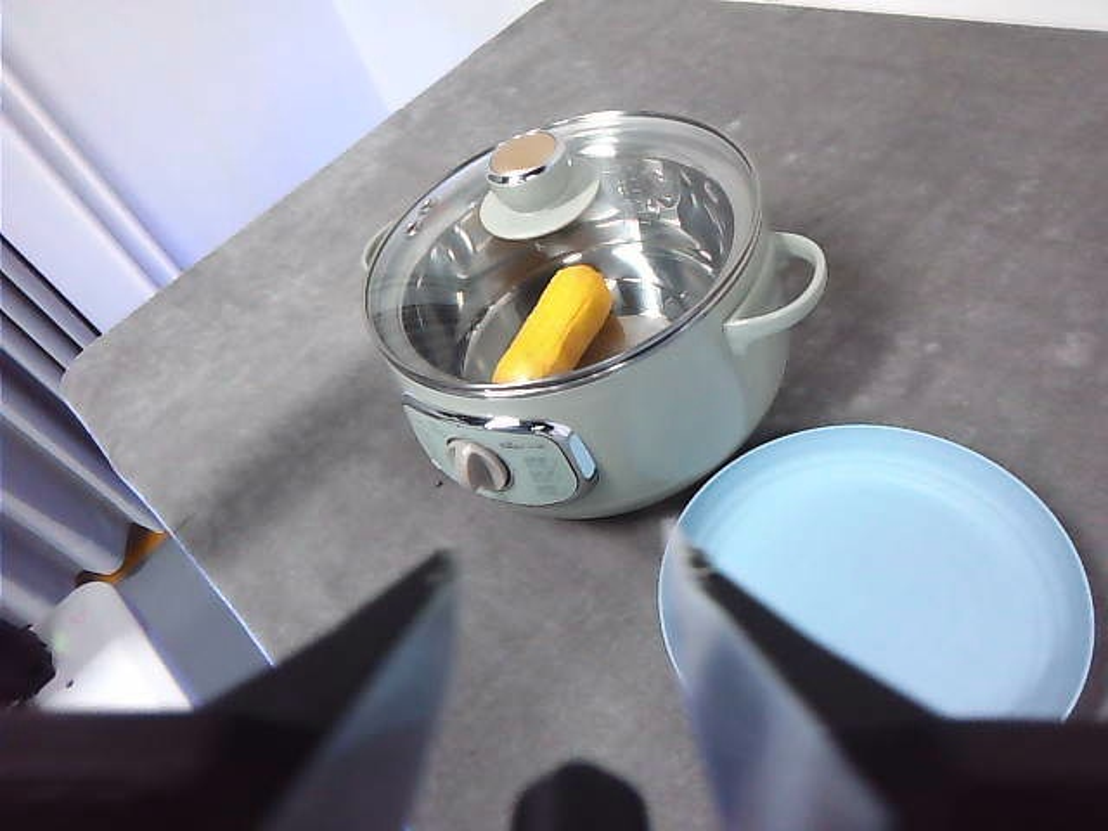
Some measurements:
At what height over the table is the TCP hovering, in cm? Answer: around 28.7 centimeters
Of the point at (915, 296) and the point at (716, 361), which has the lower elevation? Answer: the point at (915, 296)
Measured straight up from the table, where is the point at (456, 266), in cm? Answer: around 9.9 centimeters
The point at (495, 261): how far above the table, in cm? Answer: around 8.4 centimeters
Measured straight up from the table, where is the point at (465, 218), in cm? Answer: around 12.1 centimeters
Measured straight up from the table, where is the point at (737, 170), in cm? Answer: around 13.4 centimeters
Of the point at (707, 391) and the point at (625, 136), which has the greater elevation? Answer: the point at (625, 136)
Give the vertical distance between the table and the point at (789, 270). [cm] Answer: around 11.1 centimeters
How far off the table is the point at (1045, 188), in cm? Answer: around 0.0 centimeters
